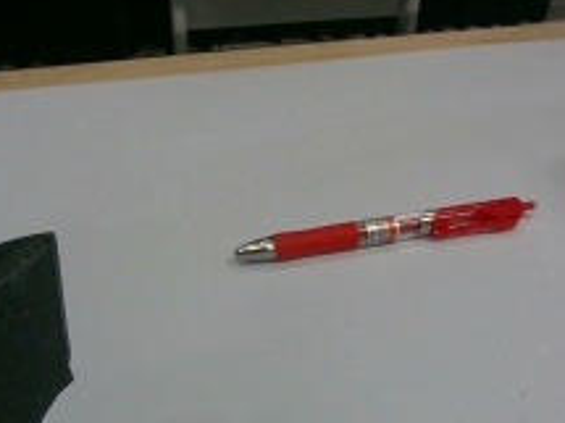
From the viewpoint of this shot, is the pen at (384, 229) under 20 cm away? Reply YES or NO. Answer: NO.
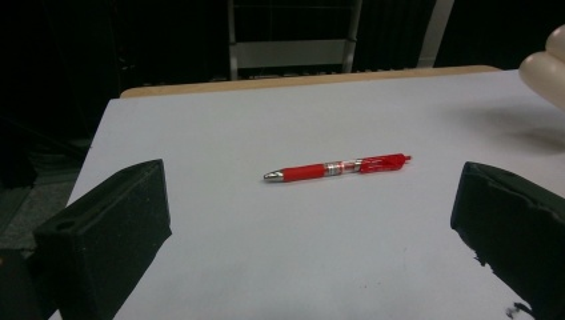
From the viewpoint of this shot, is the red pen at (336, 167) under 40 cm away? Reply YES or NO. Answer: YES.
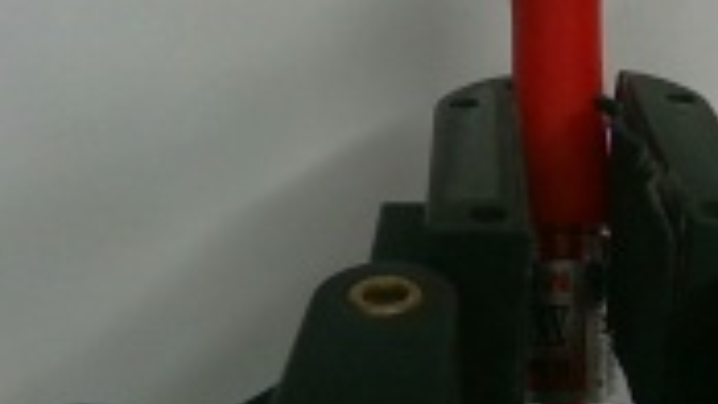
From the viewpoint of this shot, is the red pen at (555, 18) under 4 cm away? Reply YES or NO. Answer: NO.
